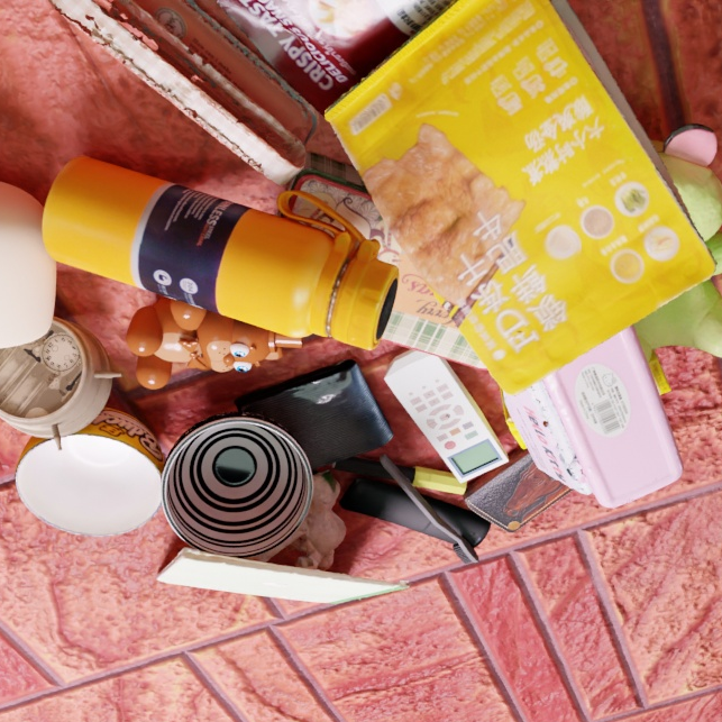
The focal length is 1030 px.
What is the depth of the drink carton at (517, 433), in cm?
86.7
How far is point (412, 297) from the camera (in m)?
0.756
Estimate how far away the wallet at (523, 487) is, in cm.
95.6
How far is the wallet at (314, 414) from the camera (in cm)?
88.2
